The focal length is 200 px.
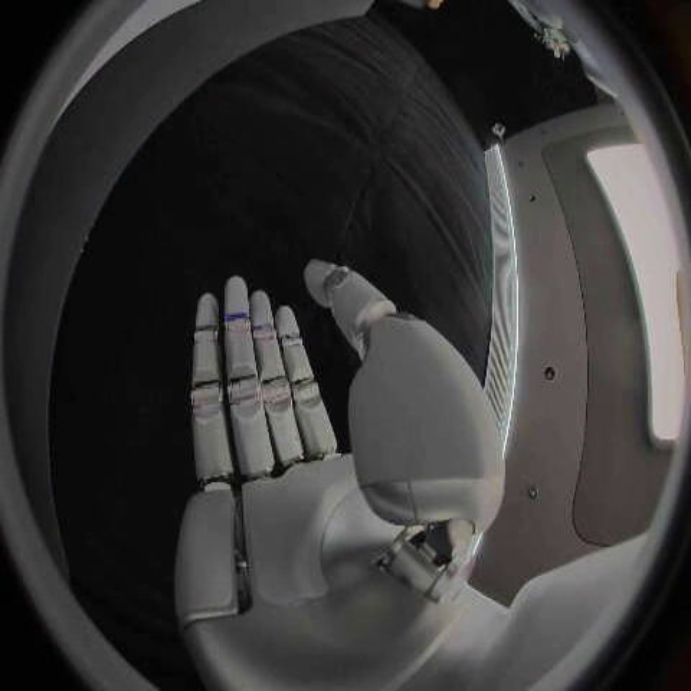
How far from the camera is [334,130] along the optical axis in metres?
0.598

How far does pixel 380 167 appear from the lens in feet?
2.381
